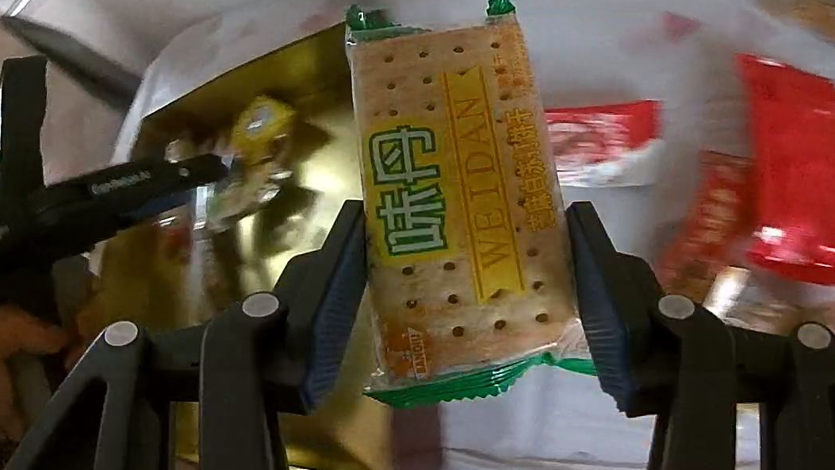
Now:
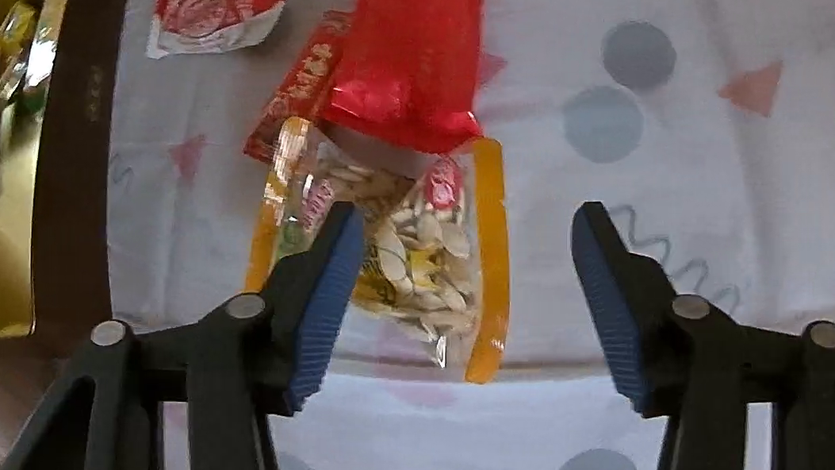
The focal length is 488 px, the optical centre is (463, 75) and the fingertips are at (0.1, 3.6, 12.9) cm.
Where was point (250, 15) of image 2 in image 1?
[625, 152]
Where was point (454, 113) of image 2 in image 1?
out of view
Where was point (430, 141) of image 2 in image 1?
[826, 275]
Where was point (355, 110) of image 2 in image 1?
[778, 255]
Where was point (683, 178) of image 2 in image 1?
out of view
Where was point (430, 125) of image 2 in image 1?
[826, 261]
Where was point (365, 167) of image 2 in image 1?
[783, 304]
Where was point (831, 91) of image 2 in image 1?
out of view
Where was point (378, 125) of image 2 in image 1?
[796, 267]
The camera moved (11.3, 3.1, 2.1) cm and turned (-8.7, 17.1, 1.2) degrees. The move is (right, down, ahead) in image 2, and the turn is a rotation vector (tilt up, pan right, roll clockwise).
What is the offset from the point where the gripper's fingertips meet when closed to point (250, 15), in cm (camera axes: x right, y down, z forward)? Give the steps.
In image 1: (625, 152)
Lens distortion: too large to triangulate
Depth by eye ≈ 22.2 cm
Right of the camera ≈ -10.5 cm
Down from the camera ≈ -2.9 cm
From the fingertips = (right, down, depth) - fingertips = (-10.5, -2.9, 22.2) - (0.1, 3.6, 12.9) = (-10.6, -6.5, 9.3) cm
Would closing now pinch that exact spot? no
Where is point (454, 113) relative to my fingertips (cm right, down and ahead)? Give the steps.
In image 1: out of view, so can't triangulate
Depth by eye ≈ 17.9 cm
Right of the camera = (x - centre x) * depth / focal length = (454 - 463) * 17.9 / 488 = -0.3 cm
Down from the camera = (y - centre y) * depth / focal length = (113 - 75) * 17.9 / 488 = 1.4 cm
From the fingertips = (right, down, depth) - fingertips = (-0.3, 1.4, 17.9) - (0.1, 3.6, 12.9) = (-0.4, -2.2, 5.0) cm
Would closing now pinch that exact spot? no
